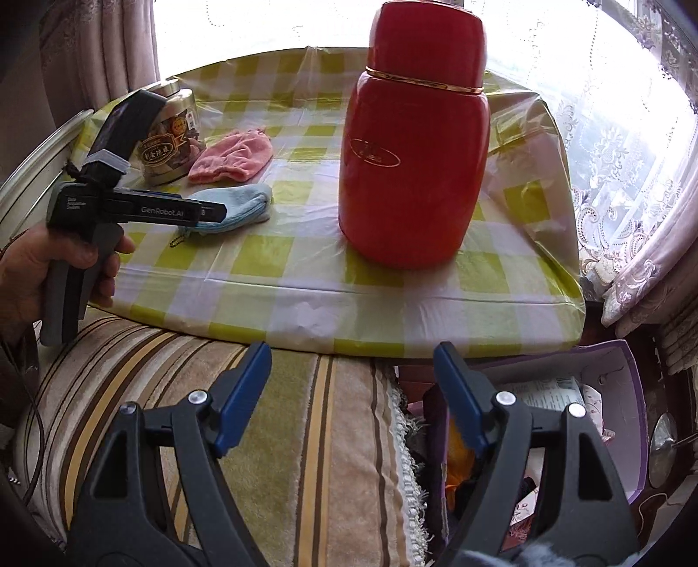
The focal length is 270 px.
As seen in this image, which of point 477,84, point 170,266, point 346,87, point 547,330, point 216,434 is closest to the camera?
point 216,434

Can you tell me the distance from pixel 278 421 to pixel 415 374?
147mm

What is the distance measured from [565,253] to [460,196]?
186mm

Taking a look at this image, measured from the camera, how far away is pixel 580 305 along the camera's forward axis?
0.738ft

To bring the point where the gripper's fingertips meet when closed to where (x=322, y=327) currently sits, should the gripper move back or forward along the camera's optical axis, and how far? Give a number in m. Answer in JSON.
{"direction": "forward", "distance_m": 0.086}

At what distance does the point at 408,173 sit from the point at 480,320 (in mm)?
142

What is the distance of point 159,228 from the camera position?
29.5 centimetres

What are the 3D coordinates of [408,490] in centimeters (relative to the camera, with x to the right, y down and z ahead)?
(3.4, 13.9, 12.4)

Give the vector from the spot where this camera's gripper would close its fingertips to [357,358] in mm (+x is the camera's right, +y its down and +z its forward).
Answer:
(2, 36, 85)

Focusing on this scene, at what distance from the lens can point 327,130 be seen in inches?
18.56

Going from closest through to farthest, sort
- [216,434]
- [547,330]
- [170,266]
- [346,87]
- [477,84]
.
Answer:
[216,434]
[477,84]
[547,330]
[170,266]
[346,87]

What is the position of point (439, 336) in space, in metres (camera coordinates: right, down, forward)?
(0.071, 0.054, 0.211)

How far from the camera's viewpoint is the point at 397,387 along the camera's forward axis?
8.72 inches

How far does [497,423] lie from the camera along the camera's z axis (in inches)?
2.47

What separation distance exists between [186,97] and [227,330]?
38.5 centimetres

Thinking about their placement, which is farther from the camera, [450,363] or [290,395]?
[290,395]

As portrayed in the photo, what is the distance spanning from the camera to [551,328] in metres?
0.21

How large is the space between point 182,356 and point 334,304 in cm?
13.7

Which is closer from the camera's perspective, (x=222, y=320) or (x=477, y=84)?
(x=477, y=84)

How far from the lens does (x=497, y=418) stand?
6.4 centimetres

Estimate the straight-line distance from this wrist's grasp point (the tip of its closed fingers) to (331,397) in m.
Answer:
0.06

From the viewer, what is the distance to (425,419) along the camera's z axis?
0.22m

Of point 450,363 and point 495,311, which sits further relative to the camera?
point 495,311

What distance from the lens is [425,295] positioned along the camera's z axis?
0.24 meters

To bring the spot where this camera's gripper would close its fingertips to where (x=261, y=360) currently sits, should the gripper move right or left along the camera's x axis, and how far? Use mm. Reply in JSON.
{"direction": "left", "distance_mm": 39}

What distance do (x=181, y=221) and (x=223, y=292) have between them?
85mm

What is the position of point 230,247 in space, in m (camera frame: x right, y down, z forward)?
(-0.134, -0.025, 0.271)
